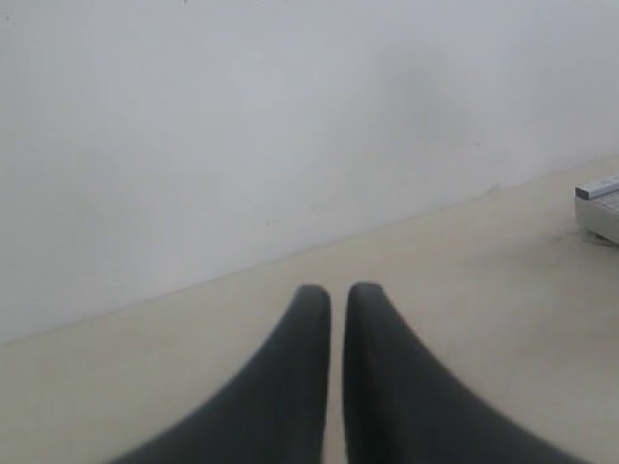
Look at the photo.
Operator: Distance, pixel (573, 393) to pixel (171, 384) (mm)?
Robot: The distance is about 315 millimetres.
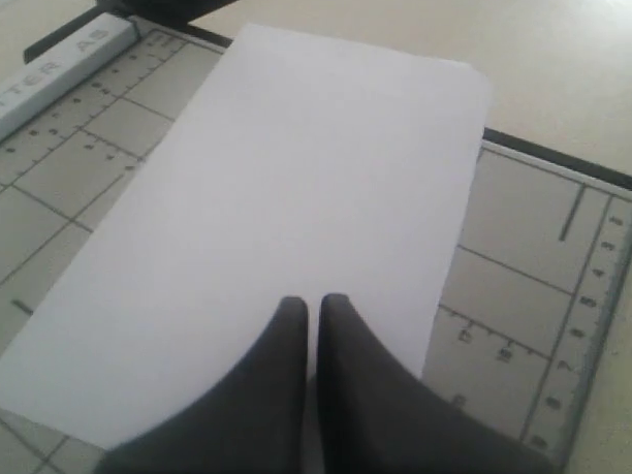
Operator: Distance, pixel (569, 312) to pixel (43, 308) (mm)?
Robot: The distance is about 146 millimetres.
